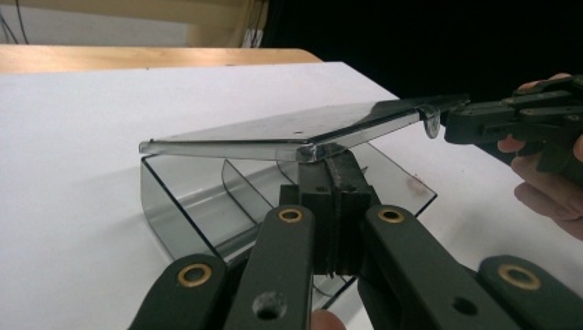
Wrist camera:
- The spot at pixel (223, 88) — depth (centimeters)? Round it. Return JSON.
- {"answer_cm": 36}
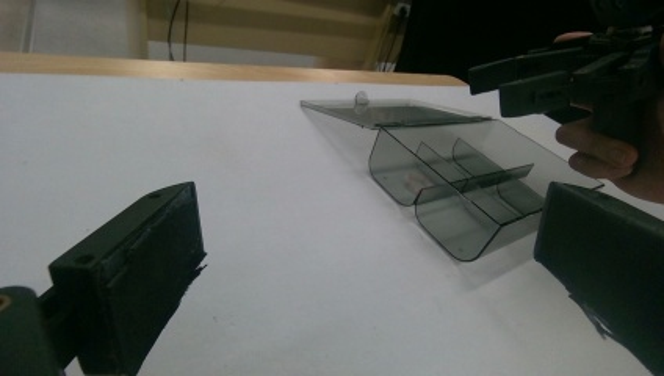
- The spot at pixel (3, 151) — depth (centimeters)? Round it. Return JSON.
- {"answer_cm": 21}
